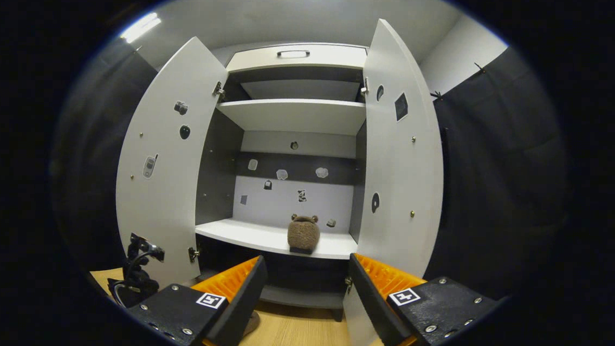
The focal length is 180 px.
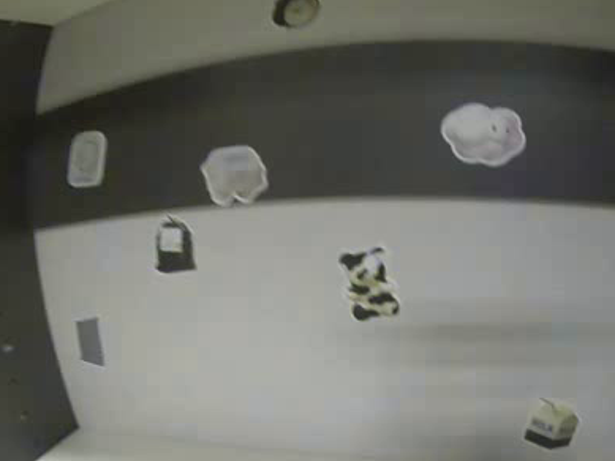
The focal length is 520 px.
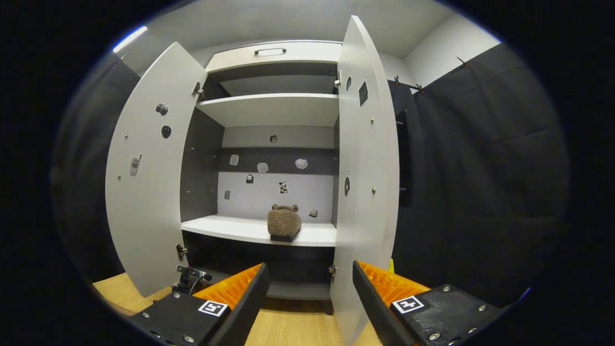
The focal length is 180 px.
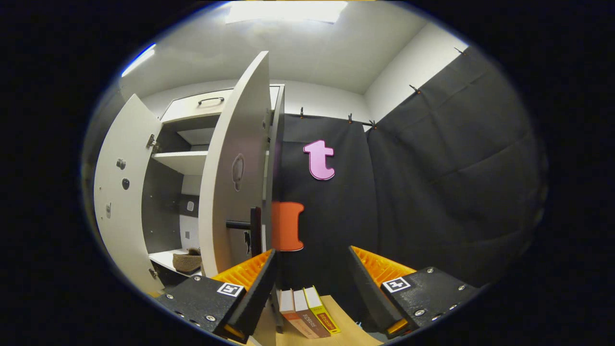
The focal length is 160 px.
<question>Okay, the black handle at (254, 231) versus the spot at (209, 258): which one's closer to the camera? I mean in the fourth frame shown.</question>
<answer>spot at (209, 258)</answer>
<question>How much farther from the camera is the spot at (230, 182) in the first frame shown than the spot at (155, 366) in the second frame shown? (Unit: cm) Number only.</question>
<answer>26.5</answer>
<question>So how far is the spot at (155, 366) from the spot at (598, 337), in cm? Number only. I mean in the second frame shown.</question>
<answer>33.8</answer>
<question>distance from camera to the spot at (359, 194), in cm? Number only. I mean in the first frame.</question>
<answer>57.6</answer>
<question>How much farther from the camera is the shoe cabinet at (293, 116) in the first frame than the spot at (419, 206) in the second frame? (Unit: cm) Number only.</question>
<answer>24.3</answer>
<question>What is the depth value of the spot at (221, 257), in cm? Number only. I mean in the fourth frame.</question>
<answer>11.3</answer>
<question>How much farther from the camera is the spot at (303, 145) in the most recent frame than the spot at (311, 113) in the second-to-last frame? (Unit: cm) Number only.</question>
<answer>37.1</answer>
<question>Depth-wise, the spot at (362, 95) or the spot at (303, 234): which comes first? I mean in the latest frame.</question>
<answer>spot at (303, 234)</answer>
